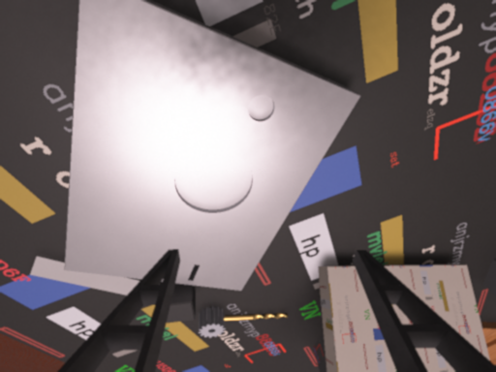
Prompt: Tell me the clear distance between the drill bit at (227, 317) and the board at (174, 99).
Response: 0.063 m

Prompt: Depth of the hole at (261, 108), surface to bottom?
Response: 0.003 m

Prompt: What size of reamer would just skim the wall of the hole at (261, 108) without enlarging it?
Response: 0.015 m

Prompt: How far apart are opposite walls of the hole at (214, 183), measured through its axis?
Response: 0.049 m

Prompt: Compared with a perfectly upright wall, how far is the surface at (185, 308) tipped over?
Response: 89 degrees

